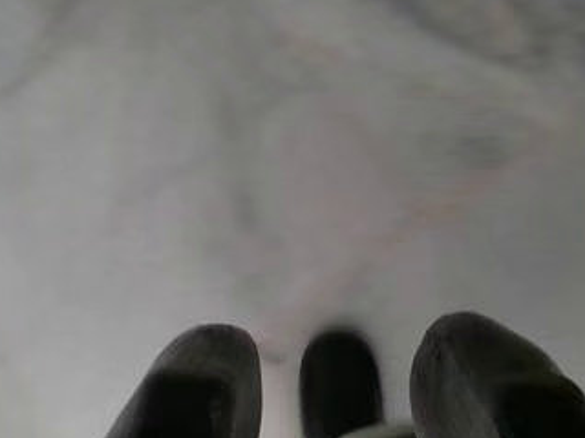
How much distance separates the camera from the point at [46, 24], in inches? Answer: 29.6 in or so.
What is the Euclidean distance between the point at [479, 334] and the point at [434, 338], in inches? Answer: Approximately 0.3 in.
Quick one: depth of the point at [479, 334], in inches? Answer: That's 3.8 in.
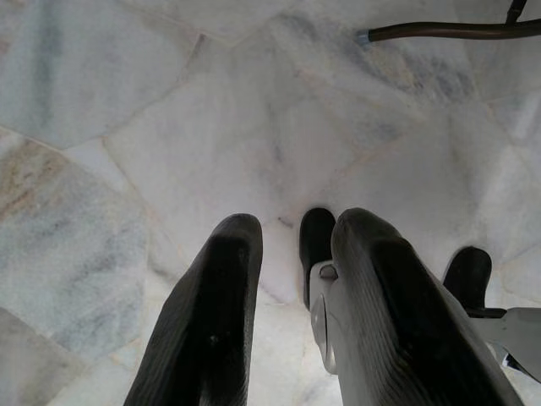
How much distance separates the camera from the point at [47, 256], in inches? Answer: 27.1 in or so.
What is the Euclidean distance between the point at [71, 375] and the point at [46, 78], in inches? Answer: Approximately 23.5 in.
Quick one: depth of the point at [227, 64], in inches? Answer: That's 26.4 in.
